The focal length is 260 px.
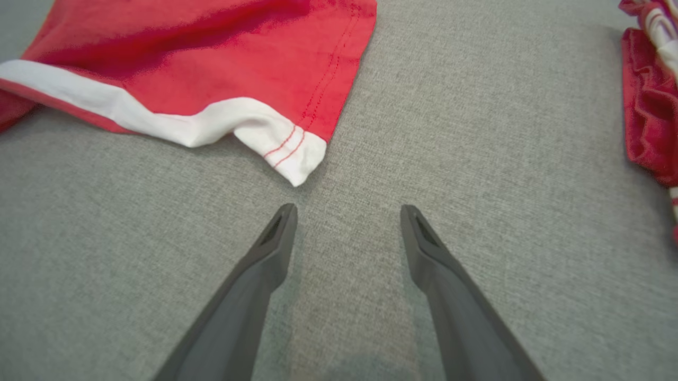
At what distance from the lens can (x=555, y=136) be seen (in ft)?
0.402

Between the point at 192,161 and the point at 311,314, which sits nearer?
the point at 311,314

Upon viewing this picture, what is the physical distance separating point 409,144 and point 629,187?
9.7 cm

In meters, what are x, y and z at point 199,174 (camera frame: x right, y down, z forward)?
(-0.067, -0.006, 0.126)

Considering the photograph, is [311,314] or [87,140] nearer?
[311,314]

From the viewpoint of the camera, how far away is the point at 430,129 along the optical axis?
12.8 cm

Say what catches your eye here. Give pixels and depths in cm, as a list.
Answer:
- red shorts (212, 64): 14.5 cm

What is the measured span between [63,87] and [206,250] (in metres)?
0.128

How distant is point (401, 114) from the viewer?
13.4 cm

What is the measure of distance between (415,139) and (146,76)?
0.164 m

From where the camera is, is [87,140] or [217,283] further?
[87,140]

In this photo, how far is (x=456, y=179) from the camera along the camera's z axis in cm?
11.5

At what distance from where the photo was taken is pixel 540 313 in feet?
0.292

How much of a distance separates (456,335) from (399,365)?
0.108 ft

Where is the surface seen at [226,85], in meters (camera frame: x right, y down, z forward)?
(-0.059, -0.055, 0.138)

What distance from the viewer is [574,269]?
9.4 centimetres

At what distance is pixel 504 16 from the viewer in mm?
178

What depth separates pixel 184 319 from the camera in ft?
0.326
